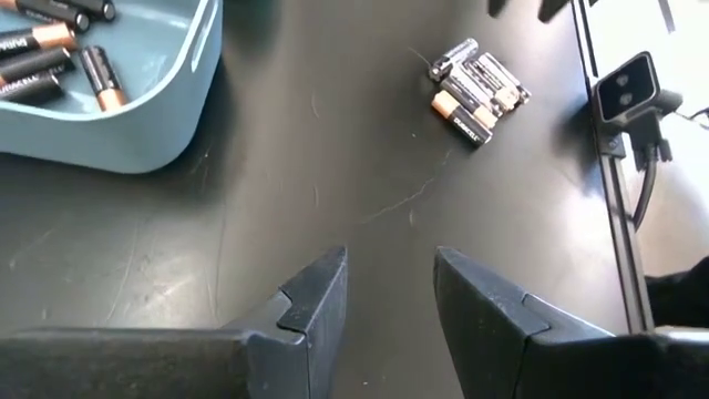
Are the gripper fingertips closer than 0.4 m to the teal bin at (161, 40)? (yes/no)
Yes

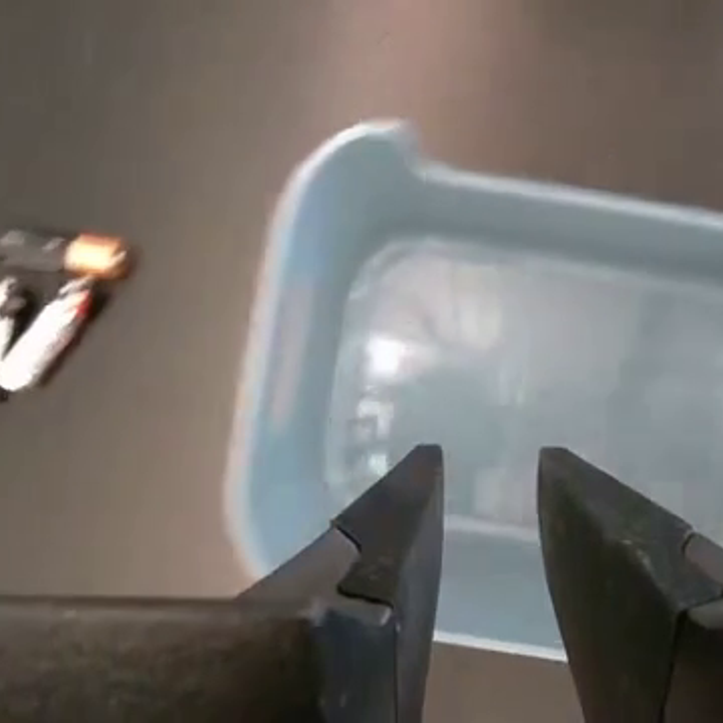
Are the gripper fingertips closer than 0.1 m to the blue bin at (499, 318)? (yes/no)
No

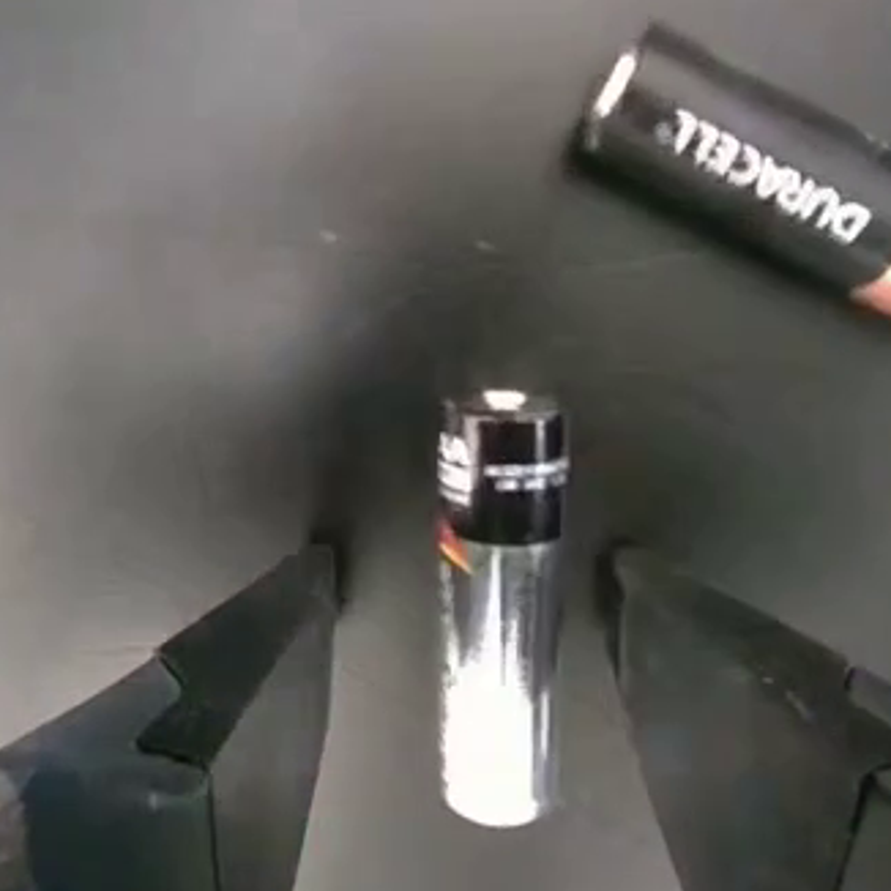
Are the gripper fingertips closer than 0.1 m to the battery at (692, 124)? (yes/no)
Yes

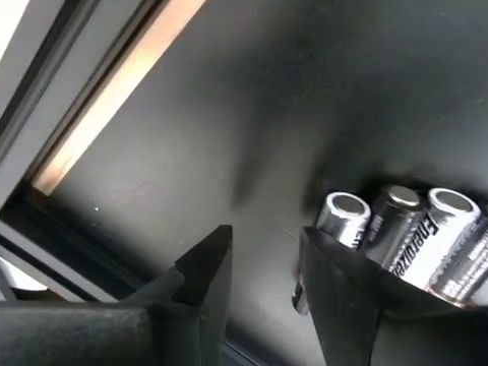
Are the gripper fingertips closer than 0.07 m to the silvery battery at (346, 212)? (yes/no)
Yes

